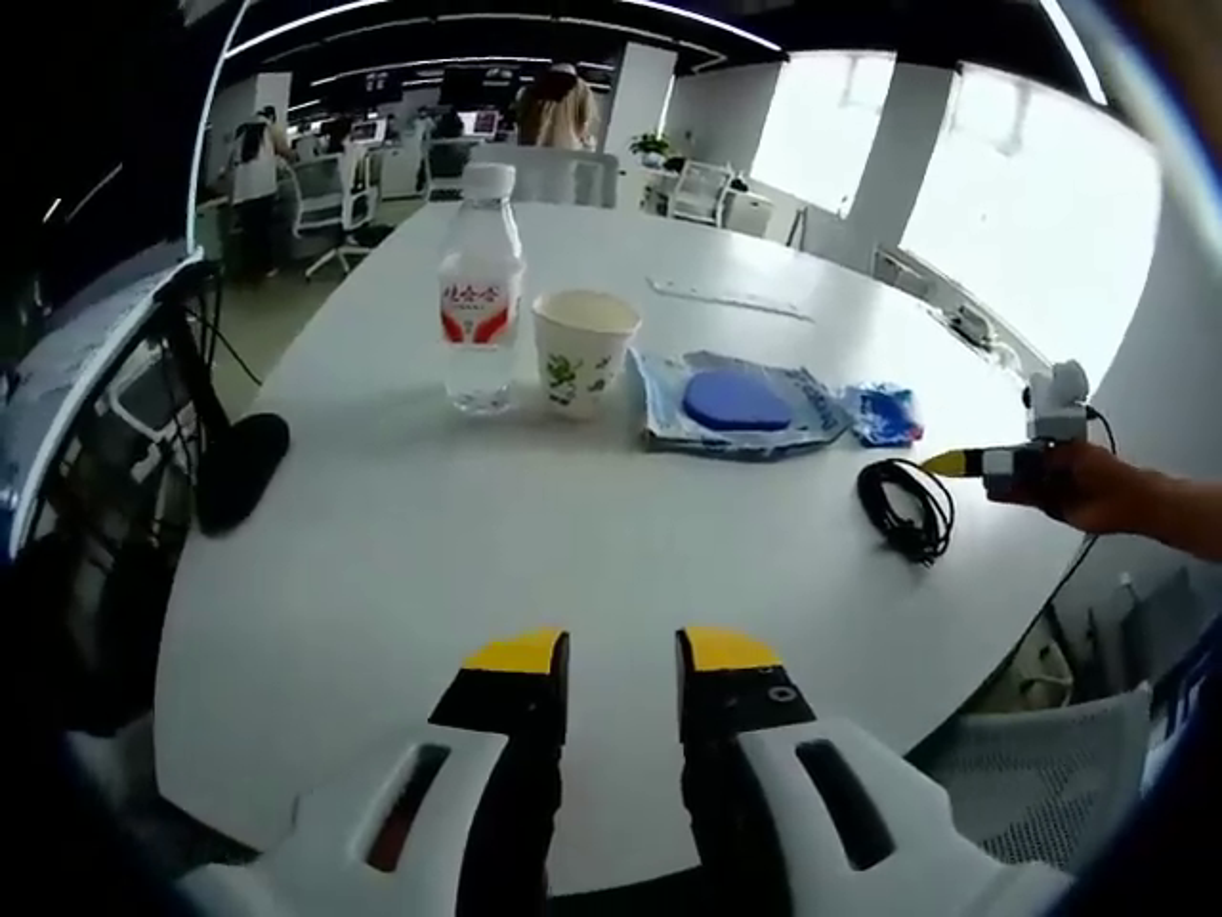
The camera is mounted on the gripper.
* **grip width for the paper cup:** 5.8 centimeters
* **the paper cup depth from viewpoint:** 23.8 centimeters
